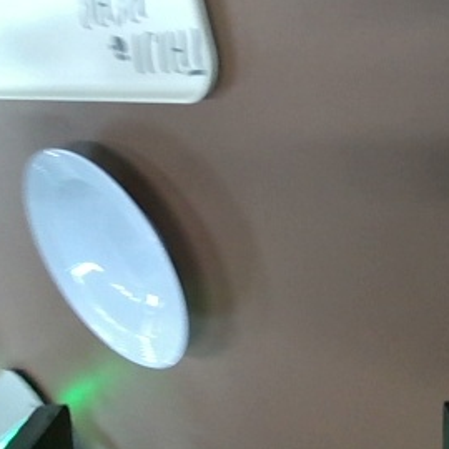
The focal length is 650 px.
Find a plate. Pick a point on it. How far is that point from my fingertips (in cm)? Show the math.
Where the fingertips would meet: at (259, 413), depth ≈ 16.4 cm
Plate: at (107, 260), depth ≈ 61.7 cm
Ahead = object depth - fingertip depth = 61.7 - 16.4 = 45.3 cm
Right of the fingertips ≈ -17.5 cm
Down from the fingertips ≈ 1.8 cm
Straight-line distance = √(ahead² + right² + down²) = √(45.3² + (-17.5)² + 1.8²) = 48.6 cm
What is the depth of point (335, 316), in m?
0.451
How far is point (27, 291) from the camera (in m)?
0.835
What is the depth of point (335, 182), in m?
0.397
